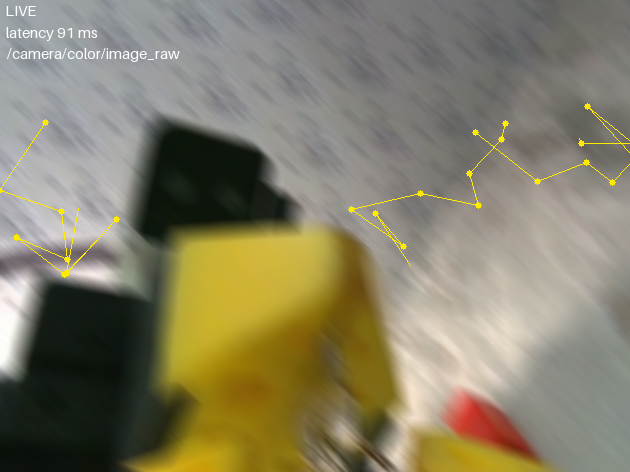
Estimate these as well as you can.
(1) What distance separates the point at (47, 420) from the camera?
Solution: about 13.5 cm
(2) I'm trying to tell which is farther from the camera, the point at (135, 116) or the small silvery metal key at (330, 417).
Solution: the point at (135, 116)
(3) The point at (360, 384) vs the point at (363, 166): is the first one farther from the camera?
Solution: no
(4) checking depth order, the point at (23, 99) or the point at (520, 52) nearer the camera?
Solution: the point at (23, 99)
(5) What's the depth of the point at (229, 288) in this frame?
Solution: about 9.8 cm
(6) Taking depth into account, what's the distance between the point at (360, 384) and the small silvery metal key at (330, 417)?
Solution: about 0.8 cm
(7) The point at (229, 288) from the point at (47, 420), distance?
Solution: about 7.3 cm
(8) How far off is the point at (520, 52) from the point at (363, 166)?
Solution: about 25.2 cm
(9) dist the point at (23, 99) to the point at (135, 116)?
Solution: about 11.7 cm
